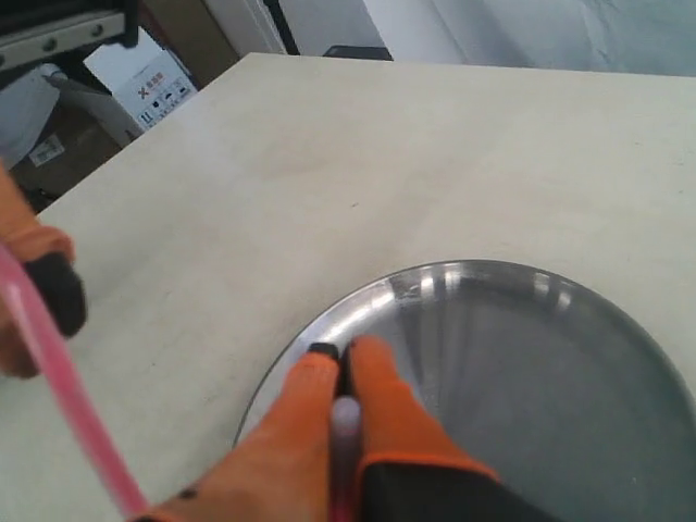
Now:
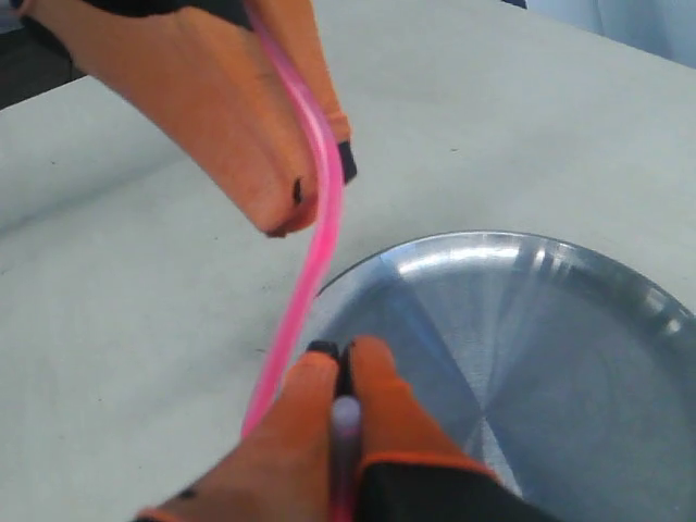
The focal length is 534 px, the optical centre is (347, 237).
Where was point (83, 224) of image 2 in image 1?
[19, 393]
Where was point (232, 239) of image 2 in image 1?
[169, 359]
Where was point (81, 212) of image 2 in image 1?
[15, 382]
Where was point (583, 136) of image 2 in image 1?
[462, 158]
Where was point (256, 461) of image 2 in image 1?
on the gripper
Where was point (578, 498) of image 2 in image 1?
[545, 503]
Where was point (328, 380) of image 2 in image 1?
on the gripper
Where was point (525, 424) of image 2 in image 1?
[481, 447]
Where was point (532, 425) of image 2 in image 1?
[487, 445]
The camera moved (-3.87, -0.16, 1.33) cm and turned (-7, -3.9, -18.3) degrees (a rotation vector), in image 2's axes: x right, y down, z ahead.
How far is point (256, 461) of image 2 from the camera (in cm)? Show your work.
Same point in image 1: it moves with the camera, so can't triangulate
Estimated depth ≈ 7.1 cm
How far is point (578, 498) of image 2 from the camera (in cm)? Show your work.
Same point in image 1: (545, 503)
Lens distortion: small
With the camera's turn undone = (545, 503) rotated by (7, 3.9, 18.3) degrees = (493, 483)
Disparity in x = 493 − 578 = -85 px
Pixels from centre = 493 − 347 = 146 px
Depth = (focal length × move right − pixels from centre × move ahead) / disparity = (534 × (-3.87) − 146 × 1.33) / (-85) = (-2066.58 − 194.18) / (-85) = -2260.76 / (-85) = 26.6 cm
